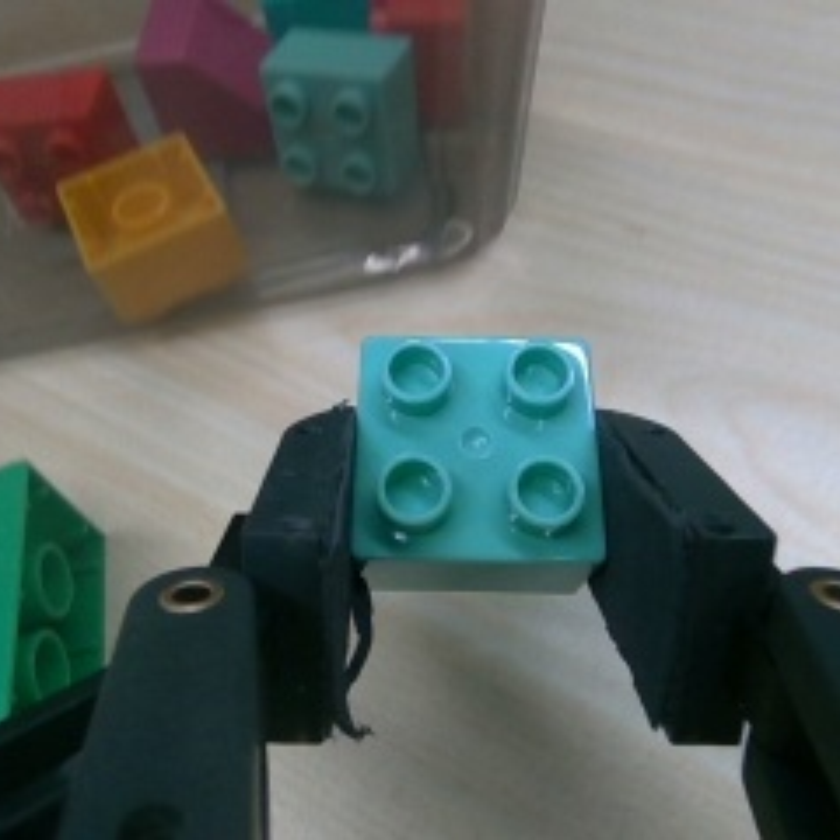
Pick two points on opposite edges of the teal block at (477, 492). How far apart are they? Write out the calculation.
Actual span ≈ 3.5 cm
Edge pixels: (476, 588), (481, 336)
Apparent span = √((481 − 476)² + (588 − 336)²) = 252 px
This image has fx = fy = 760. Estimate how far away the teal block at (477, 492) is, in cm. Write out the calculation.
Depth = focal length × actual span / apparent span = 760 × 3.5 / 252 = 10.6 cm
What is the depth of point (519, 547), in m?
0.092
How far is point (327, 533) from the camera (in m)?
0.072
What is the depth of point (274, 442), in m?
0.164
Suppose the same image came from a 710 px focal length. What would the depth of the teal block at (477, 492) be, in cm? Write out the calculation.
Depth = focal length × actual span / apparent span = 710 × 3.5 / 252 = 9.9 cm
